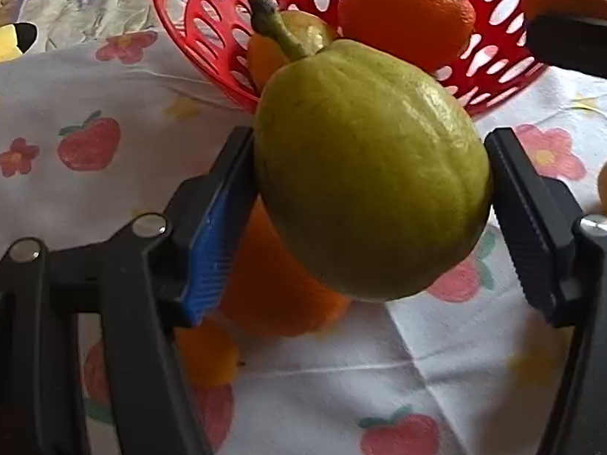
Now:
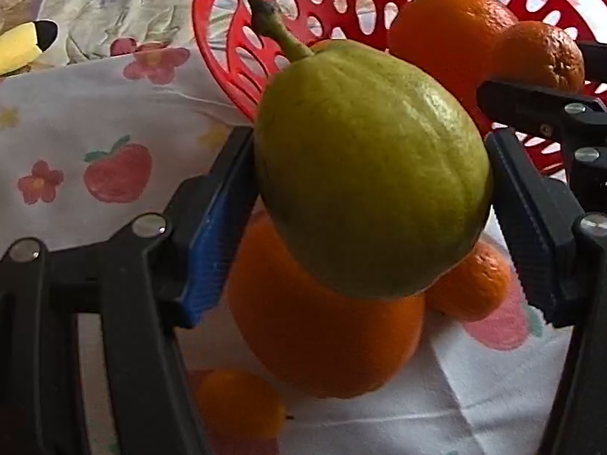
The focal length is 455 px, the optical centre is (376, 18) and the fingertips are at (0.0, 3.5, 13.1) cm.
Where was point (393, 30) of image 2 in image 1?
[344, 2]
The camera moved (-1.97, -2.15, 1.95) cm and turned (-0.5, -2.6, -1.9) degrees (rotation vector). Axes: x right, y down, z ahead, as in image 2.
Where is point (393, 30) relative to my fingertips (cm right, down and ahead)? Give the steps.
Match in image 1: (344, 2)
Lens distortion: small
Without the rotation = (344, 2) rotated by (0.5, 2.6, 1.9) degrees = (365, -3)
Parallax in y = -3 − 30 = -33 px
Pixels from centre = -3 − 18 = -21 px
Depth = (focal length × move down − pixels from centre × move ahead) ÷ parallax = (455 × (-2.15) − (-21) × 1.95) ÷ (-33) = (-978.25 − (-40.95)) ÷ (-33) = -937.3 ÷ (-33) = 28.4 cm
Right of the camera = (x − centre x) × depth ÷ focal length = (393 − 376) × 28.4 ÷ 455 = 1.1 cm
Down from the camera = (y − centre y) × depth ÷ focal length = (30 − 18) × 28.4 ÷ 455 = 0.7 cm
Offset = (right, down, depth) − fingertips = (1.1, 0.7, 28.4) − (0.0, 3.5, 13.1) = (1.1, -2.8, 15.3) cm
Between the fingers? no
